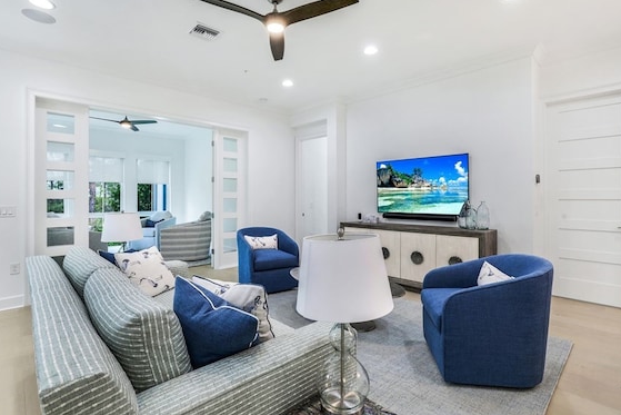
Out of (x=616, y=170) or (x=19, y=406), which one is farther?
(x=616, y=170)

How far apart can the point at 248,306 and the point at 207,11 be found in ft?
8.41

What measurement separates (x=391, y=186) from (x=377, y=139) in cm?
78

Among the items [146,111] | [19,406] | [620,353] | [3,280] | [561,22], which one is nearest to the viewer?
[19,406]

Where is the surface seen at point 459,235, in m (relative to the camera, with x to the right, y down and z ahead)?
(1.64, 0.30, 3.50)

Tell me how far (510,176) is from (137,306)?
3806mm

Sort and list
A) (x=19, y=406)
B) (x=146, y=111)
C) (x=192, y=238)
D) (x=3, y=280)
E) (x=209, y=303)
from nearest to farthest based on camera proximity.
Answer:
(x=209, y=303) < (x=19, y=406) < (x=3, y=280) < (x=146, y=111) < (x=192, y=238)

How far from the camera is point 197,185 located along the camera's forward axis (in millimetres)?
8105

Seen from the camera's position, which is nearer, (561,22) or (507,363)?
(507,363)

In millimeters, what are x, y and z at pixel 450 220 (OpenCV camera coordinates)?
(1754, 164, 3984)

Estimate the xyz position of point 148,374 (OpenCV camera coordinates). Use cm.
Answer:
(-54, 56, 109)

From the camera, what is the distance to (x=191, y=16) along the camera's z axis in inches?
110

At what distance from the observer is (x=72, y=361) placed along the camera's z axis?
868mm

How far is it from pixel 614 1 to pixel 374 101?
2.69 metres

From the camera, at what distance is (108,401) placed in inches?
33.0

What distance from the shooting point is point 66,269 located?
85.5 inches

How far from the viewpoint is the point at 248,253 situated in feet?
12.4

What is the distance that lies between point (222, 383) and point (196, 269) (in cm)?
444

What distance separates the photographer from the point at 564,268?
11.9ft

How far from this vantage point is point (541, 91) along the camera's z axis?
11.9 ft

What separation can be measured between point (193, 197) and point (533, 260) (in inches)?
299

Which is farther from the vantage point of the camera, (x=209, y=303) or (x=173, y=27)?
(x=173, y=27)

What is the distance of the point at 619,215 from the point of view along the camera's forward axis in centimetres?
330
